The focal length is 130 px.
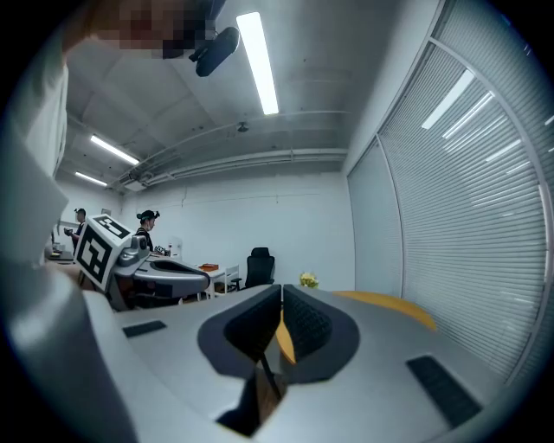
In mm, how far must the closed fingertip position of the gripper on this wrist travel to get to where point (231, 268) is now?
2045

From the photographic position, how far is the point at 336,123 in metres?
2.043

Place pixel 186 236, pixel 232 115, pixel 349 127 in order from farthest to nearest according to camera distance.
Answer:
1. pixel 186 236
2. pixel 232 115
3. pixel 349 127

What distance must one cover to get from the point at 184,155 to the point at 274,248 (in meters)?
3.483

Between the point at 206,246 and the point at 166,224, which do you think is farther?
the point at 166,224

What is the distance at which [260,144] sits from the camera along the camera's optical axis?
2689mm

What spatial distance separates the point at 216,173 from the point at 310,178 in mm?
2221

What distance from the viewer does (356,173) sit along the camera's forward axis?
6.002 feet

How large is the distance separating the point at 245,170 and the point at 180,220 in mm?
2068

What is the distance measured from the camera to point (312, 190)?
8.203 ft

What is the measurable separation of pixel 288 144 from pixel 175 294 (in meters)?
2.983

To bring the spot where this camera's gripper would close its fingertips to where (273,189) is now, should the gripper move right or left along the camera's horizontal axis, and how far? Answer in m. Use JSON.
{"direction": "left", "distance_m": 0.124}

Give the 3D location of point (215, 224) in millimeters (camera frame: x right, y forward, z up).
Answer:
(-1422, 2672, -92)

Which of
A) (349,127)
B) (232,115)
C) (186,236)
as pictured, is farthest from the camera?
(186,236)

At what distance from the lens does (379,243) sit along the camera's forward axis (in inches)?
51.33

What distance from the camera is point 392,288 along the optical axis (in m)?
0.982

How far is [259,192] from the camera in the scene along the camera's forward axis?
8.740ft

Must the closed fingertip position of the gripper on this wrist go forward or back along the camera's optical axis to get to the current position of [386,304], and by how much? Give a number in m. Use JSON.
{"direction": "forward", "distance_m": 0.629}

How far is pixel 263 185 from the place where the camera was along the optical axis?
8.794 ft

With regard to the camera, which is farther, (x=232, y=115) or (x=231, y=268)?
(x=232, y=115)

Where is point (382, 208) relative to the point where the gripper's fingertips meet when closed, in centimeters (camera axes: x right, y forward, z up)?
(114.6, 114.0, 19.0)

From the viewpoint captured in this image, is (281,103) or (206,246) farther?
(206,246)

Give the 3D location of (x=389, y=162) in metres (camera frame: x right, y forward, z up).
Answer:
(1.098, 1.020, 0.584)

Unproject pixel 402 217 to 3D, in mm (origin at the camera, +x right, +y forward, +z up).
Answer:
(1103, 932, 25)

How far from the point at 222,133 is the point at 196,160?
1158 millimetres

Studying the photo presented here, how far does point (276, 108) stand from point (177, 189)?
332.8 cm

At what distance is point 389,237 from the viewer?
1.128 m
